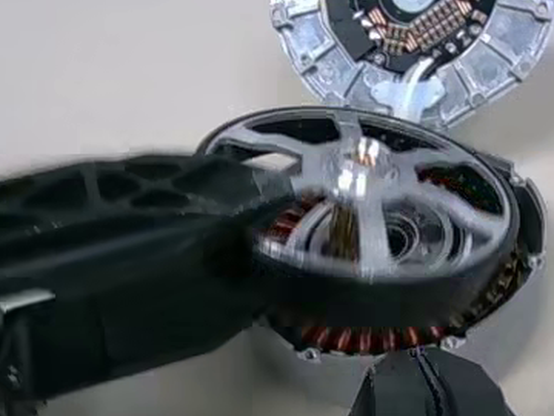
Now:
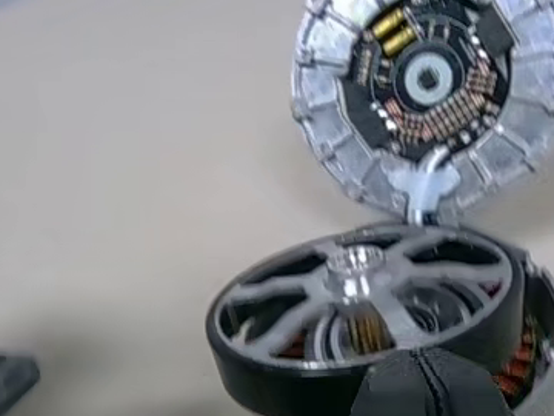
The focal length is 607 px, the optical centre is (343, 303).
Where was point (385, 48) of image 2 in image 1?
out of view
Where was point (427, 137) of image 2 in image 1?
[411, 47]
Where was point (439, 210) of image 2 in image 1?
[423, 123]
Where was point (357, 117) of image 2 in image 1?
[339, 26]
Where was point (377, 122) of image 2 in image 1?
[360, 31]
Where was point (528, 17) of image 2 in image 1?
out of view
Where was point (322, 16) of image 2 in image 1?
out of view
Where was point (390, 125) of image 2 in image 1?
[373, 35]
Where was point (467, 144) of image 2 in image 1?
[452, 54]
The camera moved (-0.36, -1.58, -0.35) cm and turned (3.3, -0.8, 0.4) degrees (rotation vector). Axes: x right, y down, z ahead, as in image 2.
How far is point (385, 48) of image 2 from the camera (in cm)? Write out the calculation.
Same point in image 1: out of view, so can't triangulate
Estimated depth ≈ 19.5 cm
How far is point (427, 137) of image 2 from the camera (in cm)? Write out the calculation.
Same point in image 1: (411, 47)
Lens distortion: small
With the camera's turn undone = (411, 47) rotated by (-3.3, 0.8, -0.4) degrees = (416, 86)
Disparity in y = 86 - 137 = -51 px
Pixels from centre = 86 - 303 = -217 px
Depth = (focal length * move down - pixels from centre * move ahead) / disparity = (607 * (-1.58) - (-217) * (-0.35)) / (-51) = (-959.06 - 75.95) / (-51) = -1035.01 / (-51) = 20.3 cm
